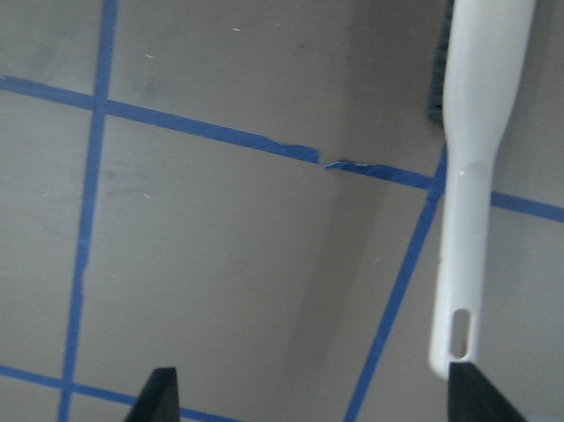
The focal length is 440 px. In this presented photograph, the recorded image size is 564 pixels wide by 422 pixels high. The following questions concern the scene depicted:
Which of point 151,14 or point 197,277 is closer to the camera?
point 151,14

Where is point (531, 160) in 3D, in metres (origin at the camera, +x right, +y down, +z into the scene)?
(0.166, -0.034, 0.298)

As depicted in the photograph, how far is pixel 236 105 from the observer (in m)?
0.296

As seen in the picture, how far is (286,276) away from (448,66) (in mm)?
178

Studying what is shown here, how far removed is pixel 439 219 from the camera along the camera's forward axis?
313 mm

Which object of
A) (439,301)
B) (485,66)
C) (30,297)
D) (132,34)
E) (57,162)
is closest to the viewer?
(485,66)

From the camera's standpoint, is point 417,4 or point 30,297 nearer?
point 417,4

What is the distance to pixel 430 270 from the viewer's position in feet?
1.066

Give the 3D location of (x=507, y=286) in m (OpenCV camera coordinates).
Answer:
(0.164, 0.055, 0.326)

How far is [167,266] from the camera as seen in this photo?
33.4 centimetres

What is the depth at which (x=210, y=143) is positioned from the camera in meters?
0.304

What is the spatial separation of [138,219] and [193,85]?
0.345 ft

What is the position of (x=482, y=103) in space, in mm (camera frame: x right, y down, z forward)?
(107, -57, 239)

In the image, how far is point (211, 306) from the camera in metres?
0.343

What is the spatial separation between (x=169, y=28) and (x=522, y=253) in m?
0.286

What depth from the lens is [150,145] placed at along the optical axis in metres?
0.307

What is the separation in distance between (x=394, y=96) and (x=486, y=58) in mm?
66

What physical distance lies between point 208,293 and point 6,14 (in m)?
0.233

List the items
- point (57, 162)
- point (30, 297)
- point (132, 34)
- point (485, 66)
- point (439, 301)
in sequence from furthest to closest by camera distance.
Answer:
point (30, 297), point (57, 162), point (132, 34), point (439, 301), point (485, 66)

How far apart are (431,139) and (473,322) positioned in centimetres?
12.0

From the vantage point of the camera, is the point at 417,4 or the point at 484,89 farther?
the point at 417,4

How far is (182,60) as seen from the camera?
0.289 metres

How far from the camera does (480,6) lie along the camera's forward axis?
0.738ft
